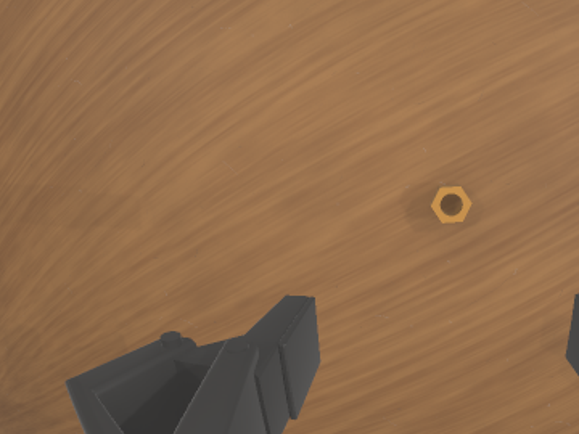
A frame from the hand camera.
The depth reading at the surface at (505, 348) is 203 mm.
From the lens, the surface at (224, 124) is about 229 mm away.
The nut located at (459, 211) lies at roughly 190 mm from the camera.
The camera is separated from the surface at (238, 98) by 223 mm.
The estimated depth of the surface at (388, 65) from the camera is 193 mm.
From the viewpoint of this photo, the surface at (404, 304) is 217 mm away.
